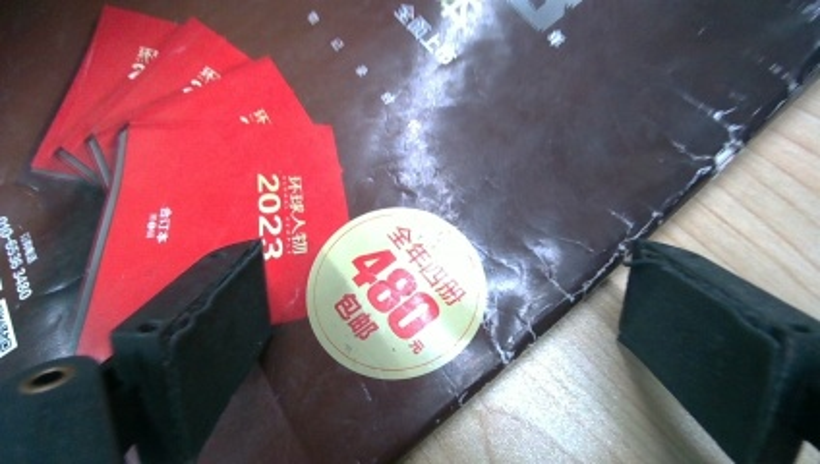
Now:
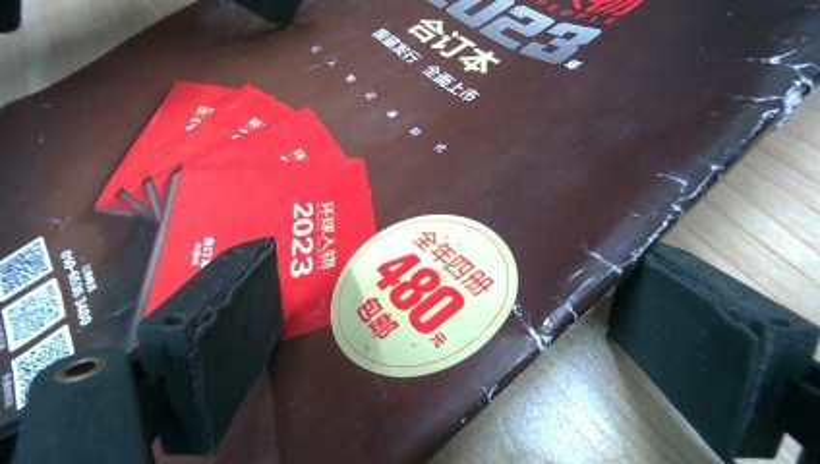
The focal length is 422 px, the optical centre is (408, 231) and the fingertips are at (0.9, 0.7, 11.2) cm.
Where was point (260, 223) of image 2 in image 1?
[222, 196]
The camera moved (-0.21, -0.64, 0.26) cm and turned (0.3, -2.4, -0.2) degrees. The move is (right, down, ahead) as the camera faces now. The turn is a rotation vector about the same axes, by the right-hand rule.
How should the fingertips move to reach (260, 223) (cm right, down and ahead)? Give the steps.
In image 1: (222, 196)
Lens distortion: small
Corrected for the turn = (222, 196) rotated by (-0.3, 2.4, 0.2) degrees = (243, 198)
Disparity in y = 198 - 223 = -25 px
Pixels from centre = 198 - 231 = -33 px
Depth = (focal length × move down - pixels from centre × move ahead) / disparity = (422 × (-0.64) - (-33) × 0.26) / (-25) = (-270.08 - (-8.58)) / (-25) = -261.5 / (-25) = 10.5 cm
Right of the camera = (x - centre x) × depth / focal length = (260 - 408) × 10.5 / 422 = -3.7 cm
Down from the camera = (y - centre y) × depth / focal length = (223 - 231) × 10.5 / 422 = -0.2 cm
From the fingertips = (right, down, depth) - fingertips = (-3.7, -0.2, 10.5) - (0.9, 0.7, 11.2) = (-4.6, -0.9, -0.7) cm
Between the fingers? maybe
